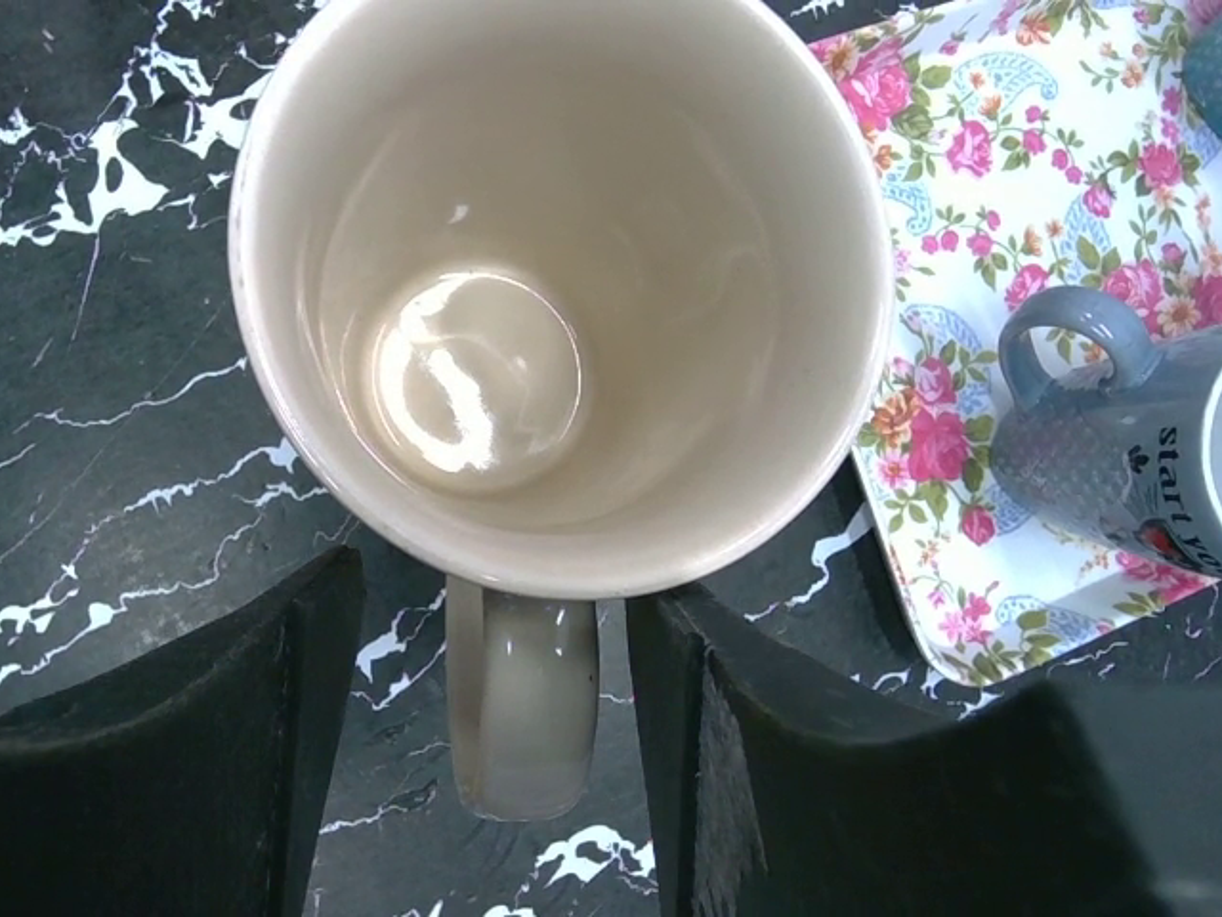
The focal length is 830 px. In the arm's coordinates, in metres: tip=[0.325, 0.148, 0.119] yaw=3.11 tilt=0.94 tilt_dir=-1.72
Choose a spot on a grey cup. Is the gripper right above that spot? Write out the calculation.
Grey cup: pixel (1163, 449)
Going straight down, the gripper lands at: (488, 565)
Offset right in the image ≈ 0.171 m
Offset up in the image ≈ 0.024 m
Image right, in the arm's axes = (cos(yaw), sin(yaw)) = (cos(3.11), sin(3.11)) = (-1.000, 0.032)
Image up, in the arm's axes = (-sin(yaw), cos(yaw)) = (-0.032, -1.000)
Move = offset right * image right + offset up * image up = 0.171 * (-1.000, 0.032) + 0.024 * (-0.032, -1.000) = (-0.172, -0.019) m
New position = tip + move = (0.325, 0.148) + (-0.172, -0.019) = (0.153, 0.129) m
Length of the move = sqrt((-0.172)^2 + (-0.019)^2) = 0.173 m
Lined up (within 0.02 m)? 0.173 >= 0.02, so no
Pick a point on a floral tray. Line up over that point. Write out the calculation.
Floral tray: pixel (1062, 180)
Going straight down, the gripper lands at: (488, 565)
Offset right in the image ≈ 0.214 m
Offset up in the image ≈ 0.125 m
Image right, in the arm's axes = (cos(yaw), sin(yaw)) = (cos(3.11), sin(3.11)) = (-1.000, 0.032)
Image up, in the arm's axes = (-sin(yaw), cos(yaw)) = (-0.032, -1.000)
Move = offset right * image right + offset up * image up = 0.214 * (-1.000, 0.032) + 0.125 * (-0.032, -1.000) = (-0.218, -0.118) m
New position = tip + move = (0.325, 0.148) + (-0.218, -0.118) = (0.107, 0.030) m
Length of the move = sqrt((-0.218)^2 + (-0.118)^2) = 0.248 m
Lined up to begin with (within 0.02 m)? 0.248 >= 0.02, so no
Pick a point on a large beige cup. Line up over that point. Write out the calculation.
Large beige cup: pixel (562, 243)
Going straight down, the gripper lands at: (488, 565)
Offset right in the image ≈ 0.013 m
Offset up in the image ≈ 0.059 m
Image right, in the arm's axes = (cos(yaw), sin(yaw)) = (cos(3.11), sin(3.11)) = (-1.000, 0.032)
Image up, in the arm's axes = (-sin(yaw), cos(yaw)) = (-0.032, -1.000)
Move = offset right * image right + offset up * image up = 0.013 * (-1.000, 0.032) + 0.059 * (-0.032, -1.000) = (-0.015, -0.059) m
New position = tip + move = (0.325, 0.148) + (-0.015, -0.059) = (0.310, 0.089) m
Length of the move = sqrt((-0.015)^2 + (-0.059)^2) = 0.061 m
Lined up to begin with (within 0.02 m)? 0.061 >= 0.02, so no
